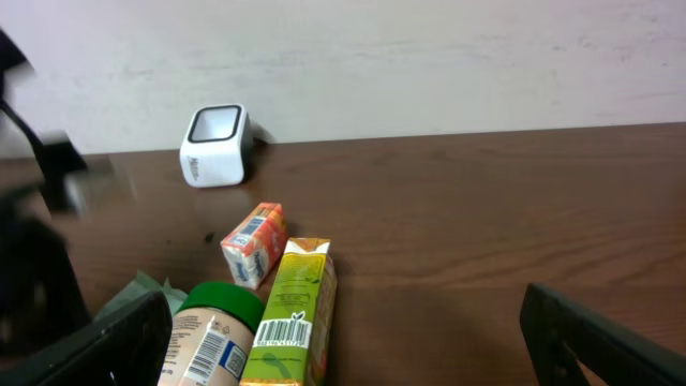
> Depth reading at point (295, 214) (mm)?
about 431 millimeters
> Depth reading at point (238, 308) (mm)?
about 236 millimeters
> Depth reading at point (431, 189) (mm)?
about 454 millimeters
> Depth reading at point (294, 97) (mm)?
about 586 millimeters
